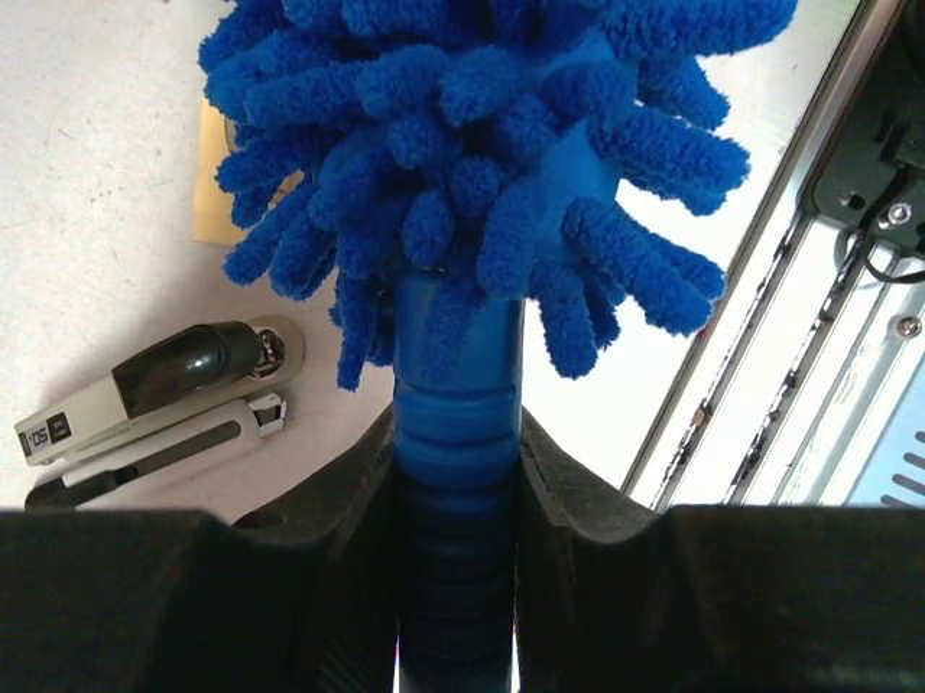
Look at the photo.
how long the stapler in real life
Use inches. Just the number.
5.9
